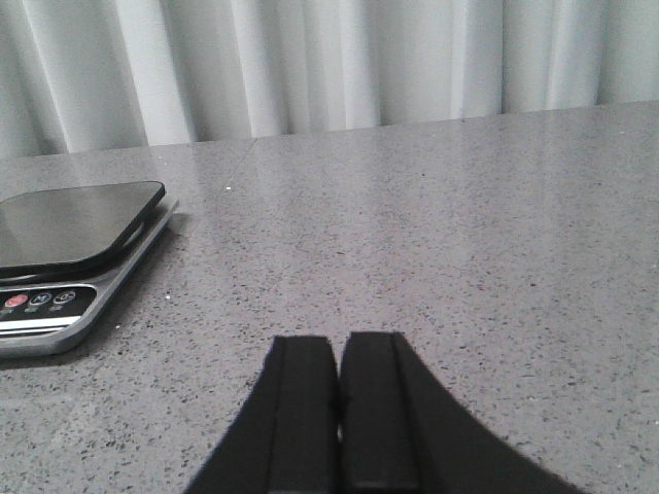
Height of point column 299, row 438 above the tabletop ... 10.8 cm.
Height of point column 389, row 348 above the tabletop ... 10.2 cm.
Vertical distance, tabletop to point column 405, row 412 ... 10.4 cm.
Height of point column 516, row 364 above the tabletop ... 0.0 cm.
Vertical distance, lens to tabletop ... 16.6 cm.
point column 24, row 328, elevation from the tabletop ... 2.1 cm.
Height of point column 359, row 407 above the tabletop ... 10.5 cm.
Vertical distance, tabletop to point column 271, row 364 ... 10.5 cm.
